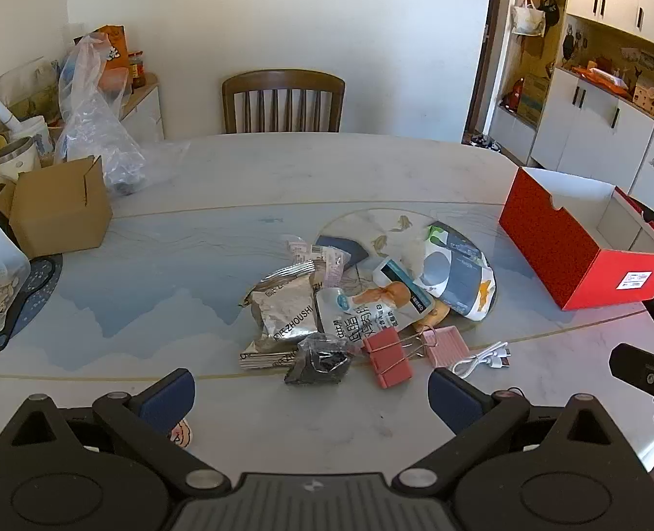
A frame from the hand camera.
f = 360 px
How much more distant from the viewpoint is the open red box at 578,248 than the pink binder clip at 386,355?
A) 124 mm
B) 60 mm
B)
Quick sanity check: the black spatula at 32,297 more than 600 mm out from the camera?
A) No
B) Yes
A)
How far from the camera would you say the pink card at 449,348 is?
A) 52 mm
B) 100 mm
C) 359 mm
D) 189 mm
C)
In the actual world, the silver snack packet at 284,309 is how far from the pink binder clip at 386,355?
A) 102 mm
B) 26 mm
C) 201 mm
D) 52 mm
A)
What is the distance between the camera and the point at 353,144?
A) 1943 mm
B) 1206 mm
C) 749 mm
C)
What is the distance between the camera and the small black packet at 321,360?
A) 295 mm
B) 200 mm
A)
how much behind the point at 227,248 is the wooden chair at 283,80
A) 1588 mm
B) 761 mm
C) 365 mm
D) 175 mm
B)
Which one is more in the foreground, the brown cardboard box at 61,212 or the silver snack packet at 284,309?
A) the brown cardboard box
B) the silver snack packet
B)
